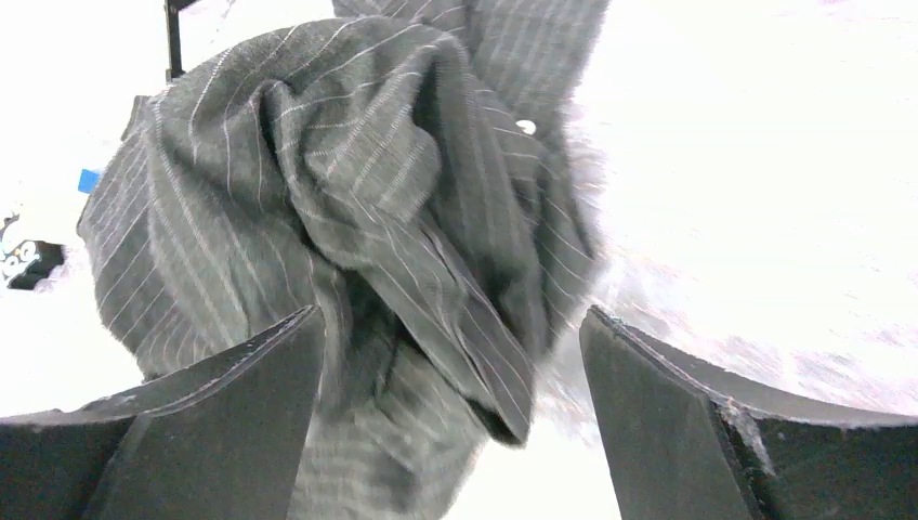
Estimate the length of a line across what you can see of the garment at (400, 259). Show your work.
Real span ~ 30.8 cm
Opposite edges: (91, 259), (594, 259)
Apparent span = 594 - 91 = 503 px
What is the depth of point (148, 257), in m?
0.29
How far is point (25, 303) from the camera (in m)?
0.43
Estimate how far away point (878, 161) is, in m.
0.24
